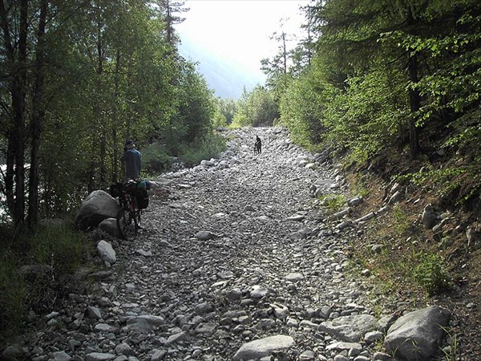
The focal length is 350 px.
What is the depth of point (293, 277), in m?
6.469
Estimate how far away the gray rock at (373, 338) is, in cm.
429.7
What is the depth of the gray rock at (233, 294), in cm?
577.7
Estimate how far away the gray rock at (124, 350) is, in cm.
452.3
